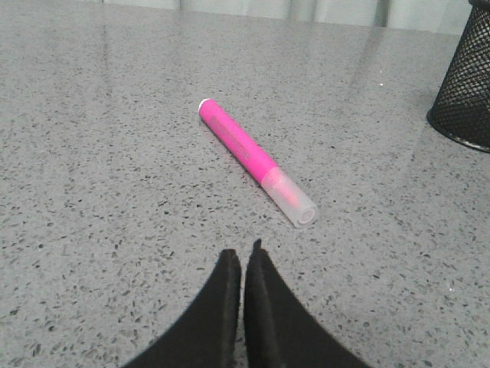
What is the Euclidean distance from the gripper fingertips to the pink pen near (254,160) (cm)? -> 11.7 centimetres
